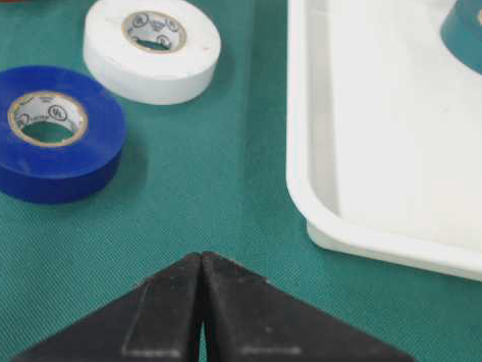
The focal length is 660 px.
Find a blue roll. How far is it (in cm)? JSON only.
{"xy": [62, 171], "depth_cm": 28.8}
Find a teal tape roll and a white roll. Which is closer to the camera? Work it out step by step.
Teal tape roll: at (477, 29), depth ≈ 41.2 cm
White roll: at (151, 50), depth ≈ 34.5 cm
Compare the depths: 34.5 < 41.2
Closer: white roll
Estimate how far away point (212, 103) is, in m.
0.358
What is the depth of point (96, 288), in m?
0.278
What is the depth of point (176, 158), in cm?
32.9
